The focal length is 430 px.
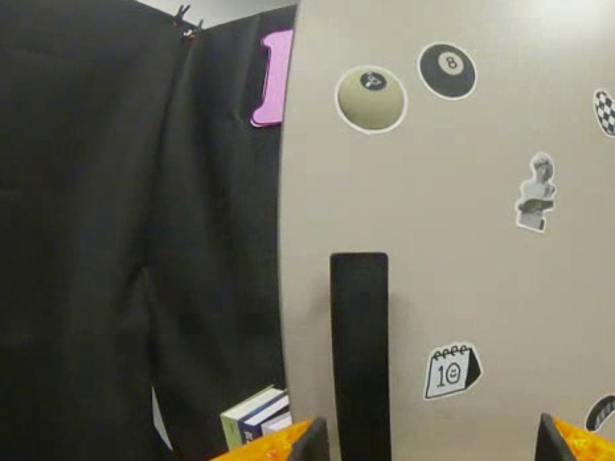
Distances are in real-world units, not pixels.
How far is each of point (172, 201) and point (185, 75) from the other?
390 millimetres

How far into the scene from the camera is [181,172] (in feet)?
3.174

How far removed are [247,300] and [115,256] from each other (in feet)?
1.138

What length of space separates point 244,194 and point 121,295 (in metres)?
0.391

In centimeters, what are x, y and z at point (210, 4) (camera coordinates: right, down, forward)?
(-41.6, -90.4, 133.4)

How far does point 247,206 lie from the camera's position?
87.2 centimetres

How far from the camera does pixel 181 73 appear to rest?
107.4cm

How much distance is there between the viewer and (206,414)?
878 millimetres

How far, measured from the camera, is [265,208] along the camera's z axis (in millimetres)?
849

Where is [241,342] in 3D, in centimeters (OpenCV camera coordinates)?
(-14.4, 25.3, 85.1)

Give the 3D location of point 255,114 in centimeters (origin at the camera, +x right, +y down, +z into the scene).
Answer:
(-12.2, -28.0, 89.8)

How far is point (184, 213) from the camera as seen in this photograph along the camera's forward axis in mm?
947

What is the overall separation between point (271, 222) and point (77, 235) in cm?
44.6

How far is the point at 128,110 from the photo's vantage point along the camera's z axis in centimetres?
98.9

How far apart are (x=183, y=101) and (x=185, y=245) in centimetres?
41.3

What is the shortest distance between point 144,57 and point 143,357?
846 mm

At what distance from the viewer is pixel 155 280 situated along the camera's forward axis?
0.983 meters

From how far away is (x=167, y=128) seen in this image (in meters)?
1.037
